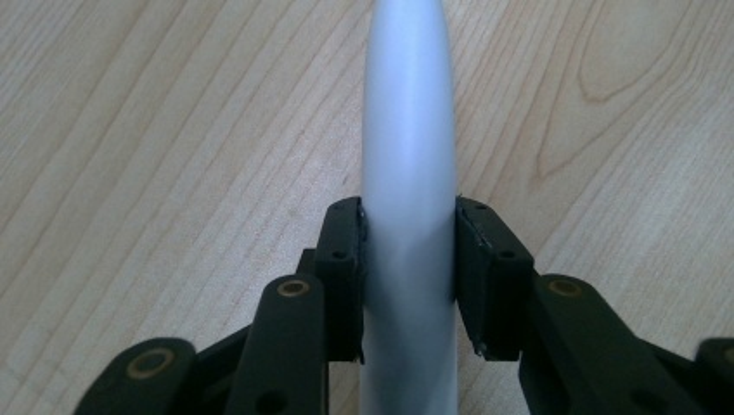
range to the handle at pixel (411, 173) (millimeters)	84
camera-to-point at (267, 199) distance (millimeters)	111
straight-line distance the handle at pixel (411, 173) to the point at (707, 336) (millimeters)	102
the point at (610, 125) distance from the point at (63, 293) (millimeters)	171
